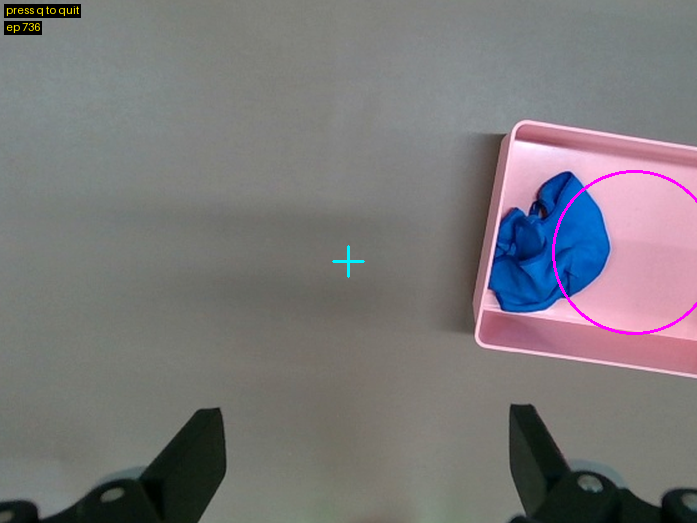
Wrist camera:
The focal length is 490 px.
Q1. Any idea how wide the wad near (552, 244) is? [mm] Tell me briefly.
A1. Approximately 161 millimetres.

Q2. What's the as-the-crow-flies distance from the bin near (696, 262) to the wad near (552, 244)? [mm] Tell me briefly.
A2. Close to 192 millimetres.

